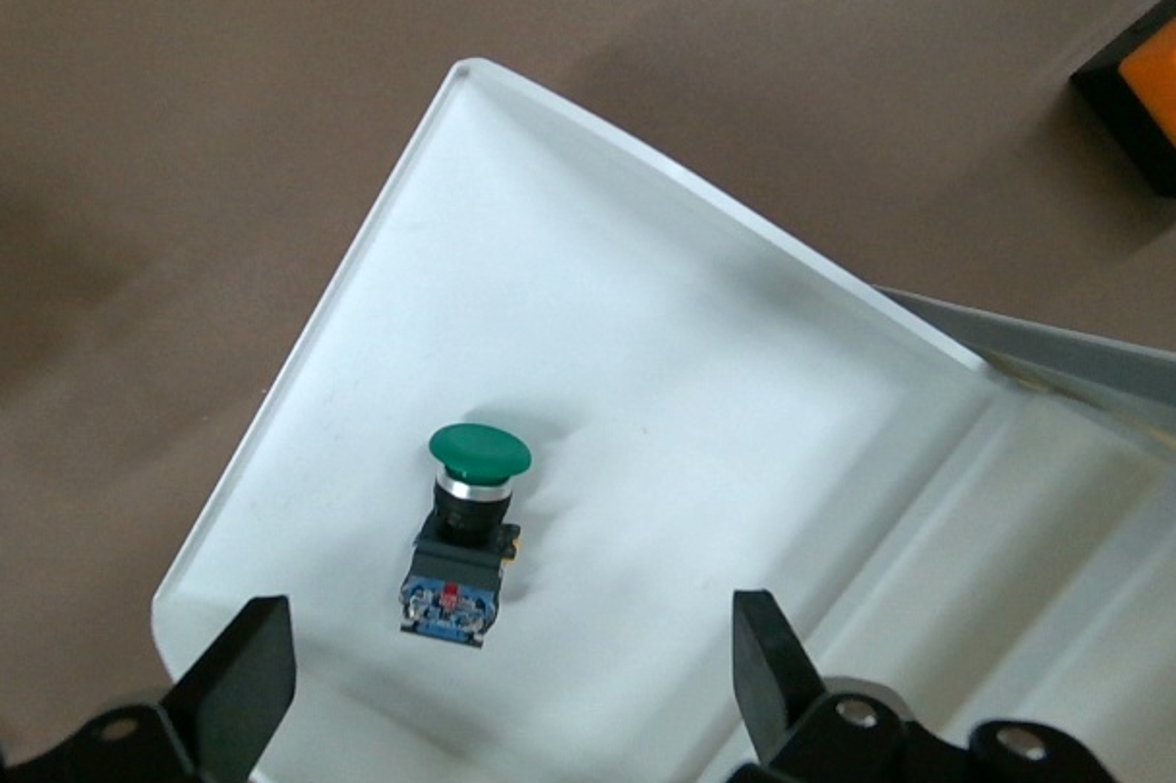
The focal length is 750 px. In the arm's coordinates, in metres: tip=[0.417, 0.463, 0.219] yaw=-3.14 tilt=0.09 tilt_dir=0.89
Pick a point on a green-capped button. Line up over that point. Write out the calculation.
Green-capped button: at (476, 455)
Where the gripper would land: (551, 417)
Gap right in the image ≈ -0.026 m
Gap up in the image ≈ -0.006 m
Image right, in the arm's axes = (cos(yaw), sin(yaw)) = (cos(-3.14), sin(-3.14)) = (-1.000, -0.002)
Image up, in the arm's axes = (-sin(yaw), cos(yaw)) = (0.002, -1.000)
Move = gap right × image right + gap up × image up = -0.026 × (-1.000, -0.002) + (-0.006) × (0.002, -1.000) = (0.026, 0.006) m
New position = tip + move = (0.417, 0.463) + (0.026, 0.006) = (0.443, 0.469) m
Length of the move = √(0.026² + 0.006²) = 0.027 m
Lined up before the move (within 0.02 m)? 0.027 ≥ 0.02, so no
